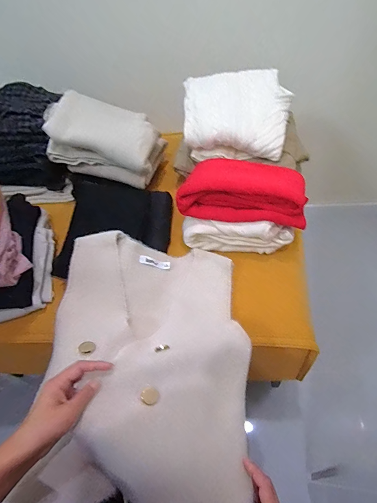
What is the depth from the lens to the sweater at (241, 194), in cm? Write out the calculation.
Edges: (178, 188), (307, 201)
Real size parallel to the image plane ≈ 26.2 cm
Apparent size = √((307 - 178)² + (201 - 188)²) = 130 px
Focal length ≈ 300 px
Distance = focal length · real size / apparent size = 300 · 26.2 / 130 = 60.5 cm
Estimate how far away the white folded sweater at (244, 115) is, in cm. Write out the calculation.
Edges: (184, 113), (289, 113)
Real size parallel to the image plane ≈ 24.3 cm
Apparent size = 289 - 184 = 105 px
Distance = focal length · real size / apparent size = 300 · 24.3 / 105 = 69.4 cm
